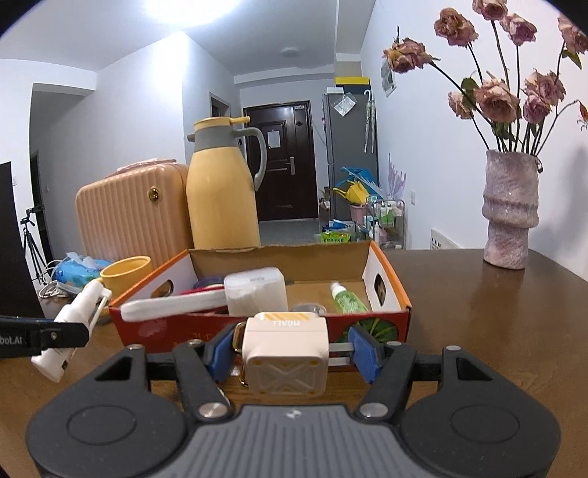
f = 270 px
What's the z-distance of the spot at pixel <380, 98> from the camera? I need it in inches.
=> 87.6 in.
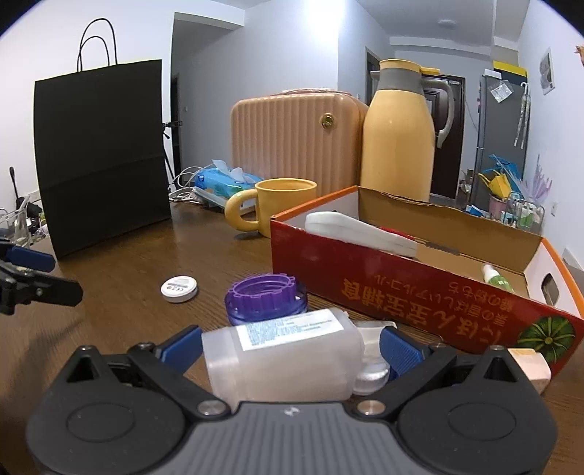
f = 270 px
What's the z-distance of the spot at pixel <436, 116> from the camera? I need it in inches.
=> 138.3 in.
